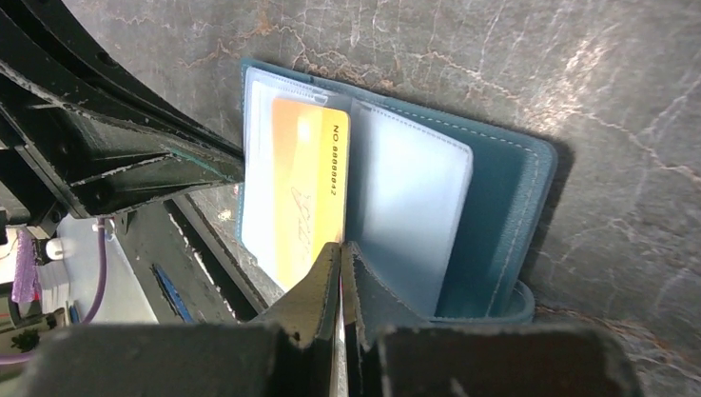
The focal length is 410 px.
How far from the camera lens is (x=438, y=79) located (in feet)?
0.435

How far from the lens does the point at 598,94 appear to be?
101 millimetres

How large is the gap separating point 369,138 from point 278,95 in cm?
5.4

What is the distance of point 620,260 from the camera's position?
102mm

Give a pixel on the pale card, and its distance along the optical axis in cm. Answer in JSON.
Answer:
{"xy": [411, 201], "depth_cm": 13.6}

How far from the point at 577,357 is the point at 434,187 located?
0.098 meters

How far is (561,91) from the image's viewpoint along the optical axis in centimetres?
10.7

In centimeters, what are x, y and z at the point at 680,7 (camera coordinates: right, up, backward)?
(7.0, 4.1, -8.8)

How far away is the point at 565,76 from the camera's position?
10.5cm

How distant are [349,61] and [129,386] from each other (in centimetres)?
14.6

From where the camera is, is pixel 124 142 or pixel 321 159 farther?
pixel 124 142

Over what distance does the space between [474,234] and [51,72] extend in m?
0.171

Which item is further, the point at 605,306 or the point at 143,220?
the point at 143,220

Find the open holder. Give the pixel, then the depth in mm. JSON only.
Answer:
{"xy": [505, 209], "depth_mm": 119}

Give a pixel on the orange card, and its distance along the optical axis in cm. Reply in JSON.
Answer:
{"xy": [305, 182], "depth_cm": 16.5}

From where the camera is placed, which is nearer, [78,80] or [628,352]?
[628,352]

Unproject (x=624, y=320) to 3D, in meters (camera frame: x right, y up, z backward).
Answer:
(0.069, -0.031, -0.103)

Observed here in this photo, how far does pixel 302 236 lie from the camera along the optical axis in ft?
0.565

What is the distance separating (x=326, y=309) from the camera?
0.085 metres

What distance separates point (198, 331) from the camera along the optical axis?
0.034 m
